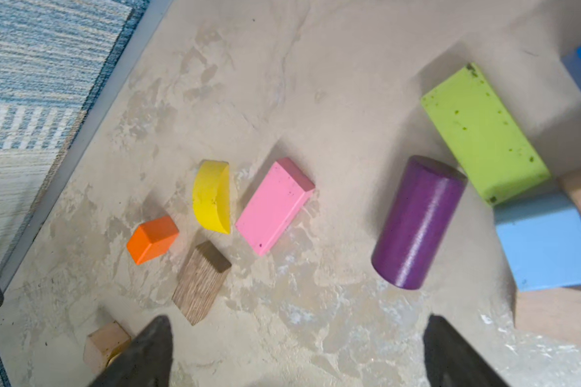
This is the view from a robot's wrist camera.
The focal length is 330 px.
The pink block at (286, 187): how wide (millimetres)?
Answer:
31
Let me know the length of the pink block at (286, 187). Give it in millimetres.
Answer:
62
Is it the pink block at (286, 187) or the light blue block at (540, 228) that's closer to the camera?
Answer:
light blue block
